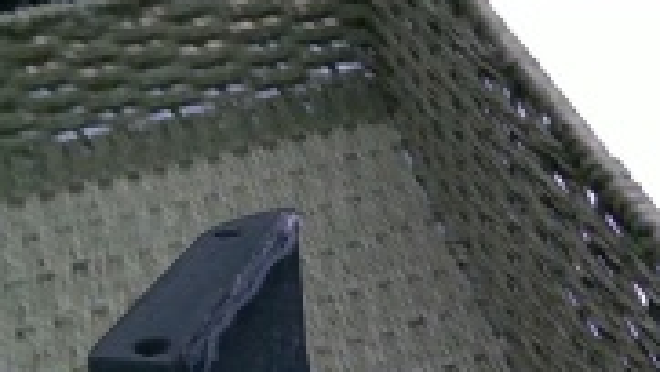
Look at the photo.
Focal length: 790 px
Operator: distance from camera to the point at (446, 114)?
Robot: It's roughly 28.4 centimeters from the lens.
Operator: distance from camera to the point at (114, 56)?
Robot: It's roughly 38.2 centimeters from the lens.
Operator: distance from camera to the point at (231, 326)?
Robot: It's roughly 8.4 centimeters from the lens.
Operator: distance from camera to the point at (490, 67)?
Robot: It's roughly 22.6 centimeters from the lens.
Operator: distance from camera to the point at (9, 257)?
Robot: It's roughly 34.8 centimeters from the lens.
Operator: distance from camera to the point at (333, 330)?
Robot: It's roughly 29.1 centimeters from the lens.
